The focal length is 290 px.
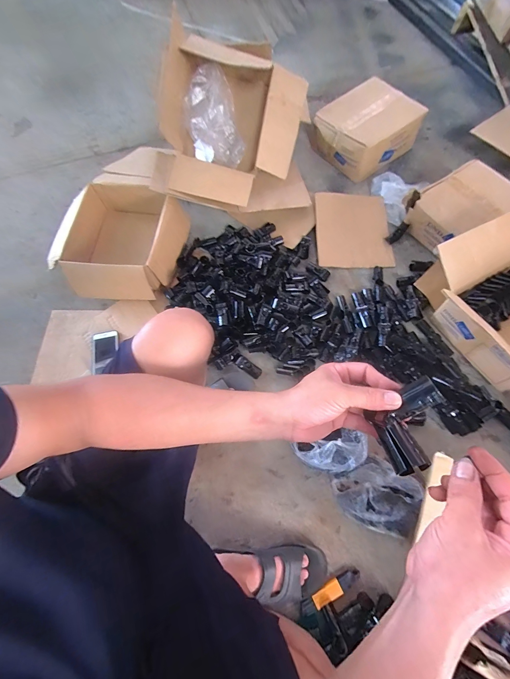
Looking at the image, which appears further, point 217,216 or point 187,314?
point 217,216

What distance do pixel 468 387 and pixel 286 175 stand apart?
0.891 m

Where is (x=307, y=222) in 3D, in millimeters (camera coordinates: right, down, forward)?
(187, -411, 1010)

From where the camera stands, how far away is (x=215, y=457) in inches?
30.68

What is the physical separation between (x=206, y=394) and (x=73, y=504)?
9.96 inches

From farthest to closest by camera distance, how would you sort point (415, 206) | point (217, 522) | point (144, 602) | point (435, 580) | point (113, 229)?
1. point (113, 229)
2. point (415, 206)
3. point (217, 522)
4. point (144, 602)
5. point (435, 580)

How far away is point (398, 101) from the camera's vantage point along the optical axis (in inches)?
43.21

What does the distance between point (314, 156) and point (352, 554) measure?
51.99 inches

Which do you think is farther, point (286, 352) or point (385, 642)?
point (286, 352)

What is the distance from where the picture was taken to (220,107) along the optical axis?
3.171 ft

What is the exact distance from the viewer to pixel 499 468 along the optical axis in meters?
0.261

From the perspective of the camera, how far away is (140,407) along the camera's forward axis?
0.331 metres

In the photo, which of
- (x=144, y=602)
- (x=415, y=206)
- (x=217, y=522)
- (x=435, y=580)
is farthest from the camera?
(x=415, y=206)

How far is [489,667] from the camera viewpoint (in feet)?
1.666

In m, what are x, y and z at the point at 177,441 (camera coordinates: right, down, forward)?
(-0.095, 0.126, 0.356)

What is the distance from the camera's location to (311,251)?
3.240 feet

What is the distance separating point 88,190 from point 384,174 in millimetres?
1086

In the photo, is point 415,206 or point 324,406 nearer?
point 324,406

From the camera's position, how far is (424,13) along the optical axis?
1709mm

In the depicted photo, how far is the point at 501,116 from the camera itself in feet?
3.449

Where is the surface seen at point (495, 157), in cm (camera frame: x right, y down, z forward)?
(101.4, -76.8, 121.0)

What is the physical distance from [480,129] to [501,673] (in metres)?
1.549

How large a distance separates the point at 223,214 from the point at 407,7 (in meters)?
2.034
